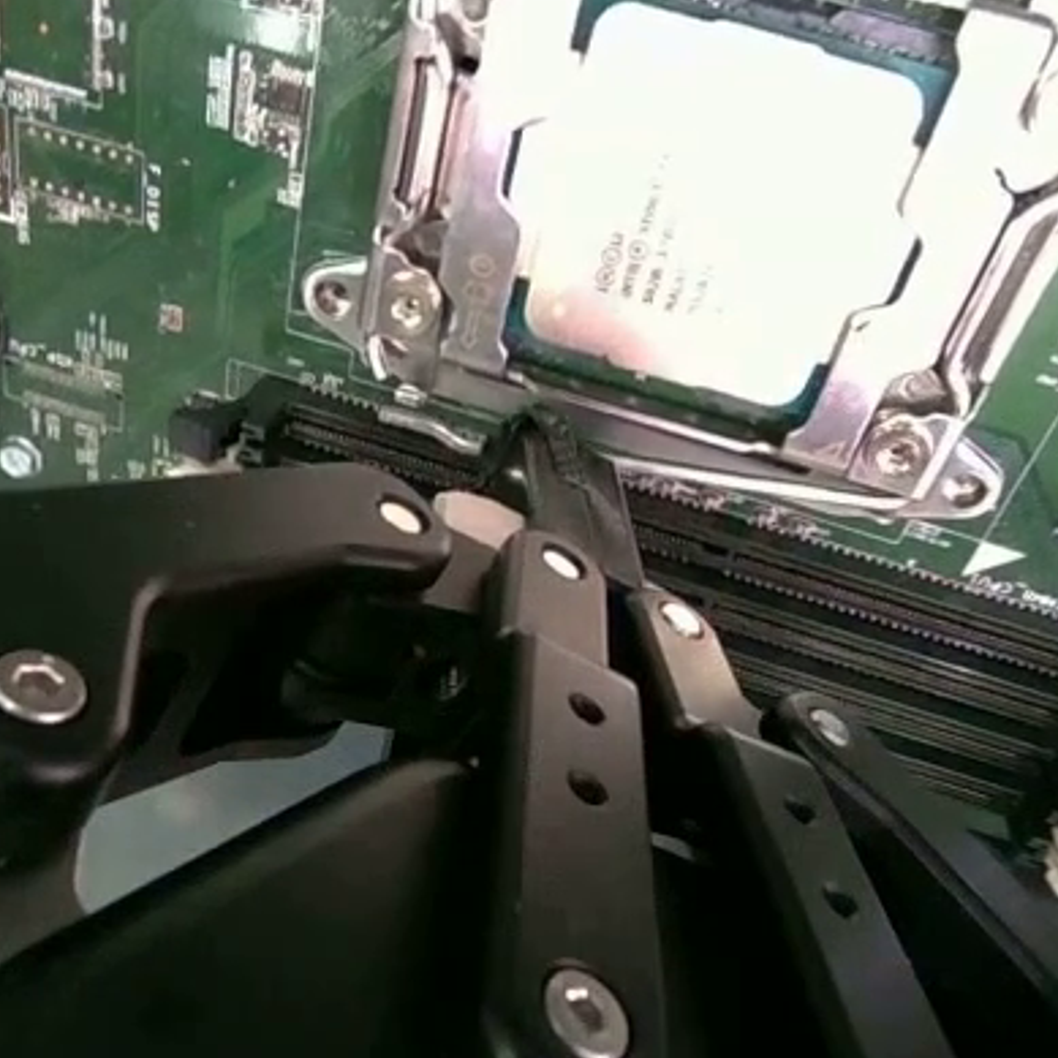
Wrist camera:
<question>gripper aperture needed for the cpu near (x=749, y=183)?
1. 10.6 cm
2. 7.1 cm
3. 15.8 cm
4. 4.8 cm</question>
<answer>4</answer>
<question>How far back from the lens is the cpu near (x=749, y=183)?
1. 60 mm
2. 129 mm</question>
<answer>2</answer>
